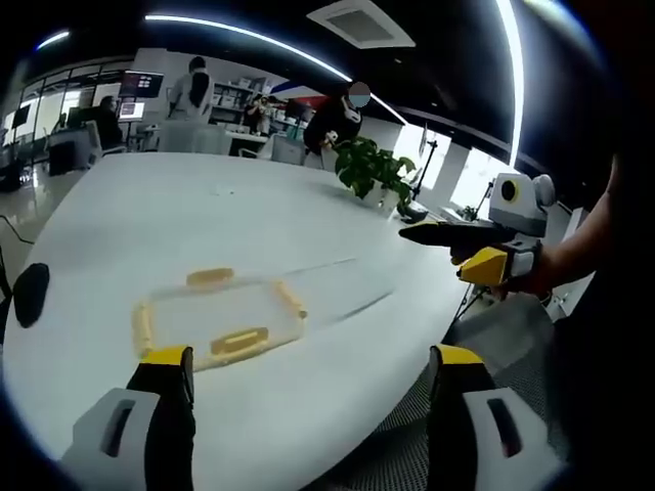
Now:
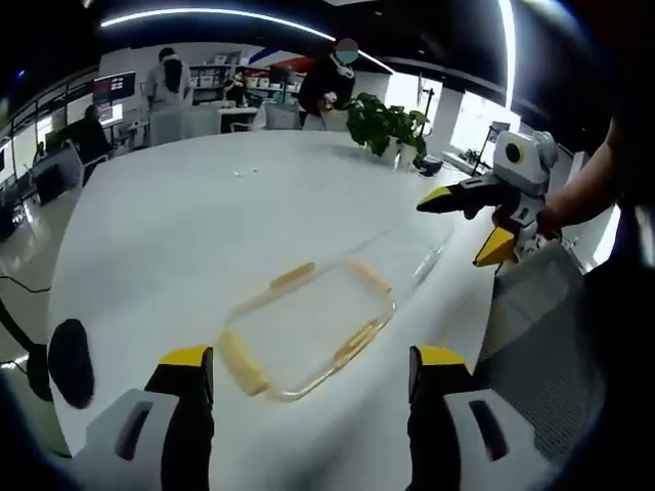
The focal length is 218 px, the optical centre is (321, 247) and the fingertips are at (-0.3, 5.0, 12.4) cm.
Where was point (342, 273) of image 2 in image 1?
[262, 288]
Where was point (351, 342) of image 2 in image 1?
[229, 339]
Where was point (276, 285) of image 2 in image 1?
[194, 282]
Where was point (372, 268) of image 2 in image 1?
[289, 289]
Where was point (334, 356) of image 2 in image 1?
[210, 345]
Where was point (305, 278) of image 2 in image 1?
[224, 283]
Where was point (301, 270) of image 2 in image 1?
[216, 273]
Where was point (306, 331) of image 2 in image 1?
[204, 324]
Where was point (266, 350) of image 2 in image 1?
[165, 326]
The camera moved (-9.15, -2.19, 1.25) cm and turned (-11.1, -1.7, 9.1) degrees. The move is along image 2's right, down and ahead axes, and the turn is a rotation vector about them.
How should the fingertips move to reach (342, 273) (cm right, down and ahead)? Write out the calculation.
Match in image 1: (262, 288)
Lens distortion: small
Corrected for the turn = (262, 288) rotated by (11.1, 1.7, -9.1) degrees = (274, 253)
Shift in x = 274 − 342 = -68 px
Pixels from centre = 274 − 321 = -47 px
Depth = (focal length × move right − pixels from centre × move ahead) ÷ shift = (218 × (-9.15) − (-47) × 1.25) ÷ (-68) = (-1994.7 − (-58.75)) ÷ (-68) = -1935.95 ÷ (-68) = 28.5 cm
Right of the camera = (x − centre x) × depth ÷ focal length = (342 − 321) × 28.5 ÷ 218 = 2.7 cm
Down from the camera = (y − centre y) × depth ÷ focal length = (273 − 247) × 28.5 ÷ 218 = 3.4 cm
From the fingertips = (right, down, depth) − fingertips = (2.7, 3.4, 28.5) − (-0.3, 5.0, 12.4) = (3.0, -1.6, 16.1) cm
Would closing now pinch that exact spot? no
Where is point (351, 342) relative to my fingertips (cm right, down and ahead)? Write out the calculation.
Match in image 1: (229, 339)
Lens distortion: too large to triangulate
Depth ≈ 17.2 cm
Right of the camera ≈ 2.6 cm
Down from the camera ≈ 8.1 cm
From the fingertips = (right, down, depth) − fingertips = (2.6, 8.1, 17.2) − (-0.3, 5.0, 12.4) = (2.9, 3.1, 4.8) cm
Would closing now pinch that exact spot? no
